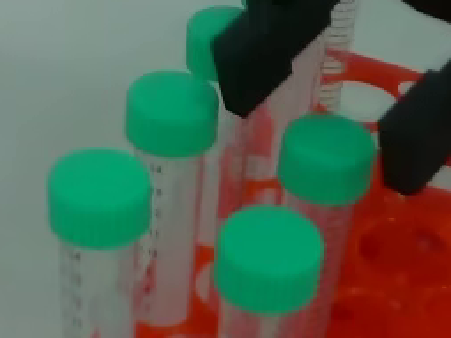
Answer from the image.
In this photo, the way the test tube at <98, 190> must go, left or right, to reach the green cap at <267, 252> is right.
The vertical direction in the picture that takes the test tube to the green cap at <267, 252> is down.
